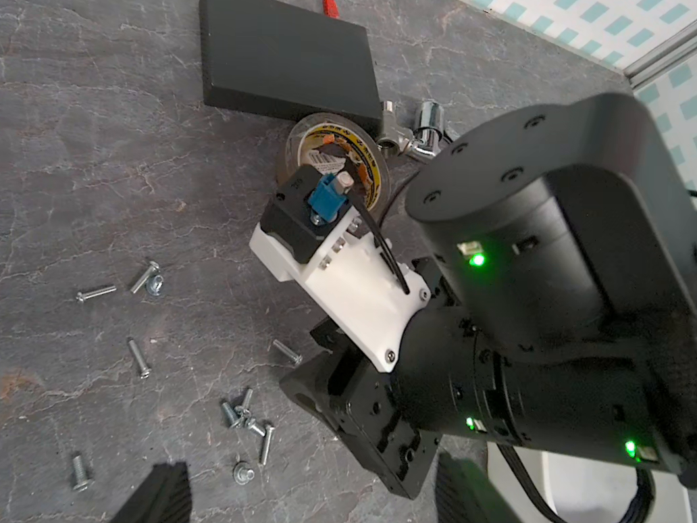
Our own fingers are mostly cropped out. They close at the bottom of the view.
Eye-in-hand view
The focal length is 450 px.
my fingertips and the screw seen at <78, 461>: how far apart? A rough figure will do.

about 20 centimeters

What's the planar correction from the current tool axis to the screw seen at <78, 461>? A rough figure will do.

left 12 centimeters / down 12 centimeters

